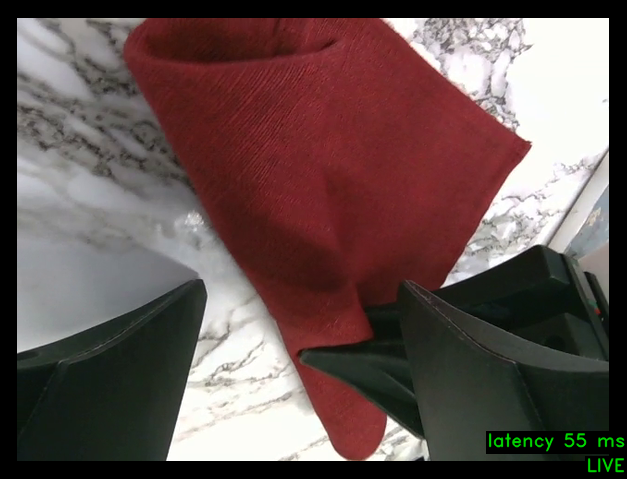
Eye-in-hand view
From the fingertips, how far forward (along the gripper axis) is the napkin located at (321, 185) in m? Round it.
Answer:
About 0.04 m.
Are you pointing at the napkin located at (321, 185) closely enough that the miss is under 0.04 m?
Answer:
Yes.
